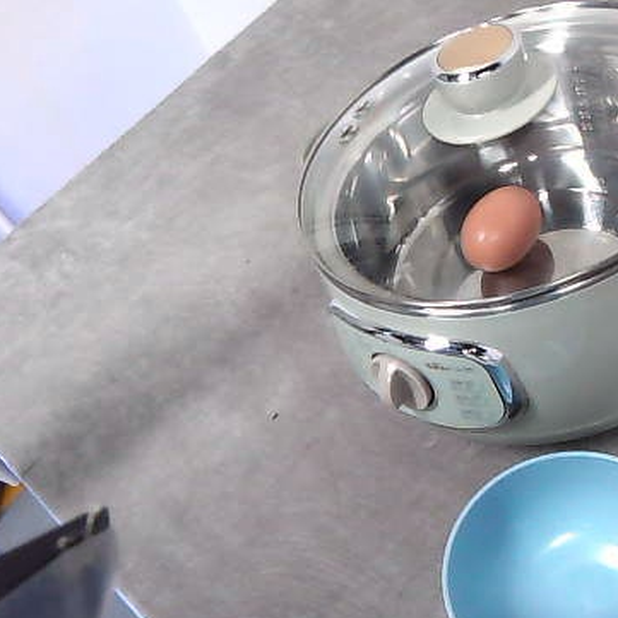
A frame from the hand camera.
Input: Which sideways nudge to the steamer near (615, 374) is the risky one with the brown egg near (502, 228) nearby, right or left from the camera's view?
Output: left
Input: Keeping the steamer near (615, 374) visible while masking the brown egg near (502, 228), from which side of the image should a card slide in: left or right?
Output: left
Input: Suppose the gripper picks items starting from the bottom of the frame and working up. Which of the brown egg near (502, 228) or the steamer near (615, 374) does it pick second?
Output: the brown egg
